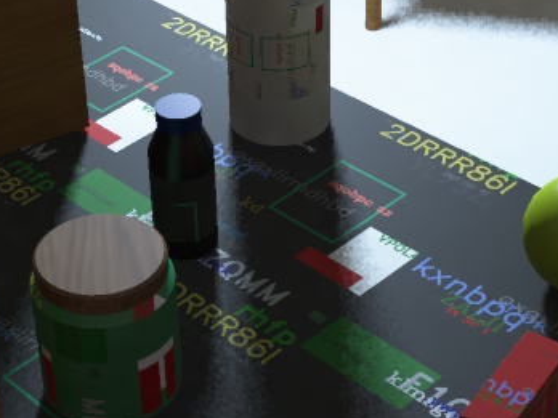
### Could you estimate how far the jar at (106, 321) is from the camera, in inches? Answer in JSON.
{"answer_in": 35.0}

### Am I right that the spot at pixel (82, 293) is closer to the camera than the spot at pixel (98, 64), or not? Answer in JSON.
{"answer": true}

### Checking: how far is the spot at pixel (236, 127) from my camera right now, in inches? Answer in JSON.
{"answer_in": 46.7}

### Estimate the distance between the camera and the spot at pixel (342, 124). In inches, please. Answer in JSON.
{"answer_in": 47.0}

